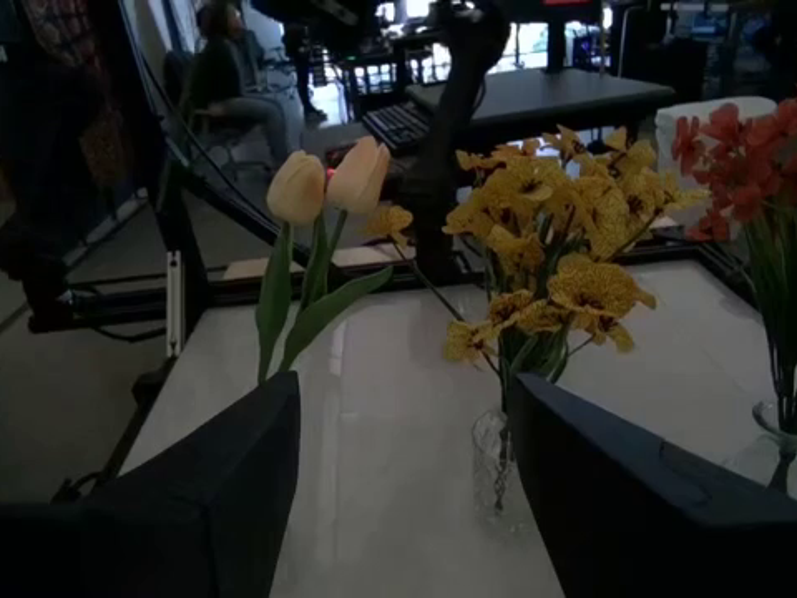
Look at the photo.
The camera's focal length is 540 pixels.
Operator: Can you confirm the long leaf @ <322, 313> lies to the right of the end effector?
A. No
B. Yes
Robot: A
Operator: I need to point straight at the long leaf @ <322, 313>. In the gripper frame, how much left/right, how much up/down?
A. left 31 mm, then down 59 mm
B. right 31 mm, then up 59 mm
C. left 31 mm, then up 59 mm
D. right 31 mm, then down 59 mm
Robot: A
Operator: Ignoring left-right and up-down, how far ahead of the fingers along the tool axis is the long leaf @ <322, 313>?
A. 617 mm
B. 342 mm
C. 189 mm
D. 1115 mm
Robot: C
